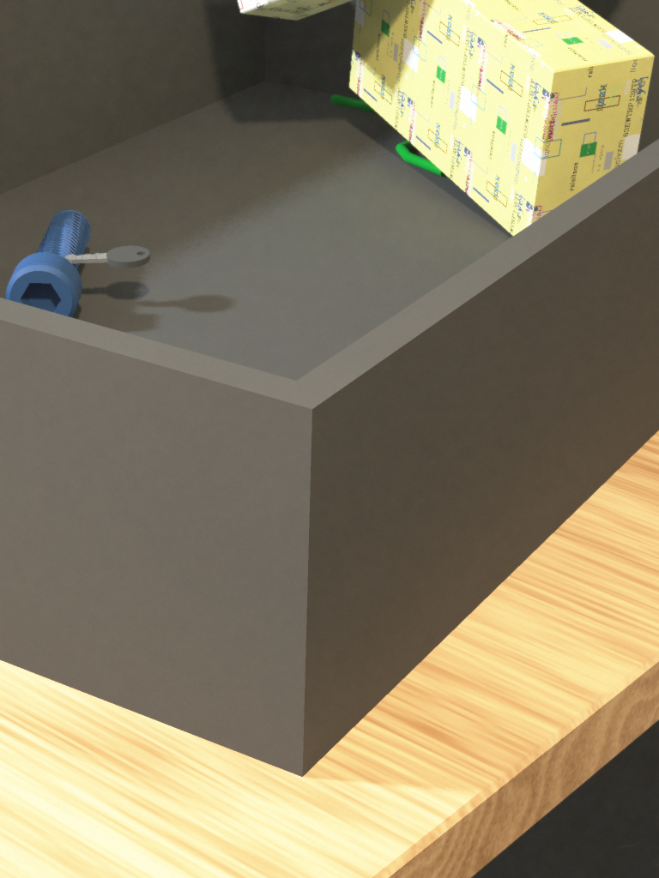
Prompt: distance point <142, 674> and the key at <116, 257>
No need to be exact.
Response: 31 centimeters

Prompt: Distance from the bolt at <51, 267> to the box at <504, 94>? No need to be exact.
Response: 25 centimeters

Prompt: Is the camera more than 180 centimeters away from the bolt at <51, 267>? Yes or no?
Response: No

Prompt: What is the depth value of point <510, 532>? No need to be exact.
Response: 67 centimeters

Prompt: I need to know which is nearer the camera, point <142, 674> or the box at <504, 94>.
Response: Point <142, 674>

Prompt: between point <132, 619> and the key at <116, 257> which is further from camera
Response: The key at <116, 257>

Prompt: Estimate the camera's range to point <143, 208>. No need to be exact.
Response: 98 centimeters

